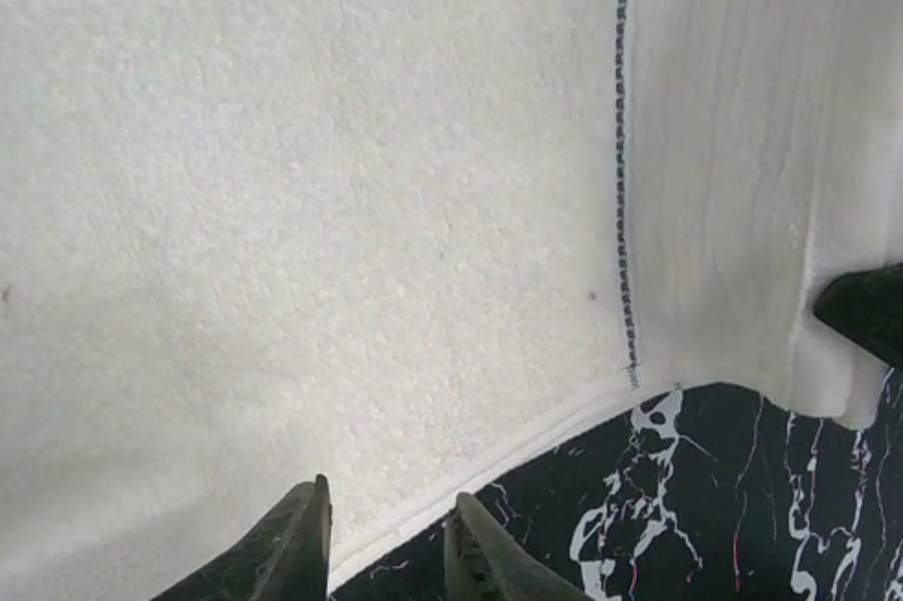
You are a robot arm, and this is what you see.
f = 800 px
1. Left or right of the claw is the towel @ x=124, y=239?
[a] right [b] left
b
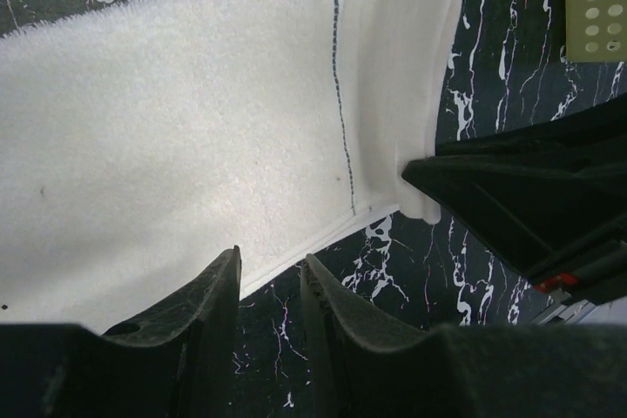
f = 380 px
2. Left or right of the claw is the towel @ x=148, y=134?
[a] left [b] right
a
